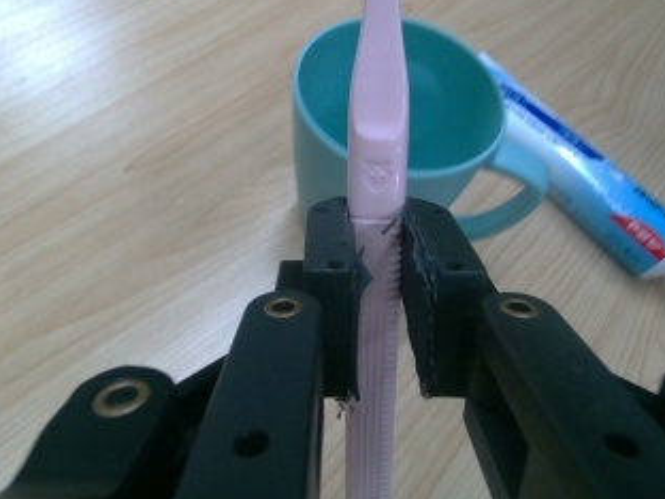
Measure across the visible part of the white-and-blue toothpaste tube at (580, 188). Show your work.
Physical size: about 3.7 cm
Edges: (563, 209), (606, 159)
Apparent size = sqrt((606 - 563)^2 + (209 - 159)^2) = 66 px
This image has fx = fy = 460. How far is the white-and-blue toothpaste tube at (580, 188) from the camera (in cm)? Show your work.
Depth = focal length * physical size / apparent size = 460 * 3.7 / 66 = 25.8 cm
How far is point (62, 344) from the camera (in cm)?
21.7
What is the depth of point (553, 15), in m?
0.39
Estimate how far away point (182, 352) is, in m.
0.22
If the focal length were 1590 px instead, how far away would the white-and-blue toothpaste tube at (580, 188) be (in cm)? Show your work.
Depth = focal length * physical size / apparent size = 1590 * 3.7 / 66 = 89.1 cm
